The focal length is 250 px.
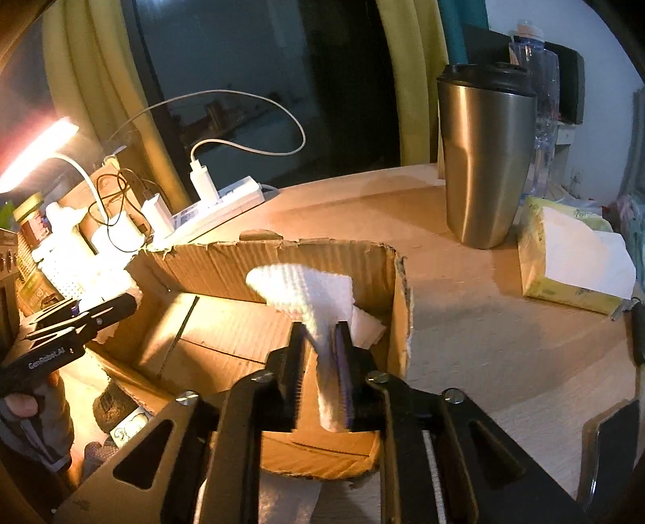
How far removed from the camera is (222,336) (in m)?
0.20

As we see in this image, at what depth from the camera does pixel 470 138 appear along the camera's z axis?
0.14 meters

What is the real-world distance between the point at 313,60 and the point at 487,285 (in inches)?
29.82

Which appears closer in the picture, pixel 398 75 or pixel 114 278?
pixel 114 278

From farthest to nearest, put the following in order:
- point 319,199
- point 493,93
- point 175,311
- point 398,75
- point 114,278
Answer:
point 398,75 > point 319,199 > point 175,311 > point 114,278 > point 493,93

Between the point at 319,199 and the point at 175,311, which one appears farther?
the point at 319,199

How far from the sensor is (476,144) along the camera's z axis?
143 millimetres

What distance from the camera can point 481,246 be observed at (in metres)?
0.20

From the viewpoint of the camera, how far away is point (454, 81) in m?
0.12

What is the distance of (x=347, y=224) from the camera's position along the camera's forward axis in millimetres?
282

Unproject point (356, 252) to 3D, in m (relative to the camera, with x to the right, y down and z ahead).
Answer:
(0.023, -0.007, 0.154)

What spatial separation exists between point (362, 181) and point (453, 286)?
0.707ft

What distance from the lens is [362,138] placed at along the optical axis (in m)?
0.75

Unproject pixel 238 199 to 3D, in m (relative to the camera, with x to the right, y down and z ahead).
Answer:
(-0.118, -0.095, 0.346)

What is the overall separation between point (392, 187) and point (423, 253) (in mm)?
135

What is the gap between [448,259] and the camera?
209 mm

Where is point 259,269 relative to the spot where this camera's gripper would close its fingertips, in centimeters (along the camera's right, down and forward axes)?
(-4.0, -3.2, 3.3)

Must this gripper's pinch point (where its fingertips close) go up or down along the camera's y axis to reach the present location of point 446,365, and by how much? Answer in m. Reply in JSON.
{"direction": "down", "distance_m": 0.034}

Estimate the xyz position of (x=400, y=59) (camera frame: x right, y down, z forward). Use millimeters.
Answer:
(232, -574, 493)

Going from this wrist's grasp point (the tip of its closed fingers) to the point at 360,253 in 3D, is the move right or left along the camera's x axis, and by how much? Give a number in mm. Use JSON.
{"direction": "right", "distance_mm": 25}

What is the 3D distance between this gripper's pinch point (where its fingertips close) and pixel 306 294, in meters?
0.02

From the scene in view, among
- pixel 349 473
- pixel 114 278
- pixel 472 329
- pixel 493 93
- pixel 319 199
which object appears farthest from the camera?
pixel 319 199

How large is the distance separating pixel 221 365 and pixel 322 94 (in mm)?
764

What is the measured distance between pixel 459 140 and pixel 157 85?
70.6 centimetres

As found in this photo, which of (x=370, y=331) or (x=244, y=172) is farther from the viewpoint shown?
(x=244, y=172)

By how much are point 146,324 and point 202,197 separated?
20.7 centimetres

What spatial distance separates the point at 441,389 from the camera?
134 millimetres
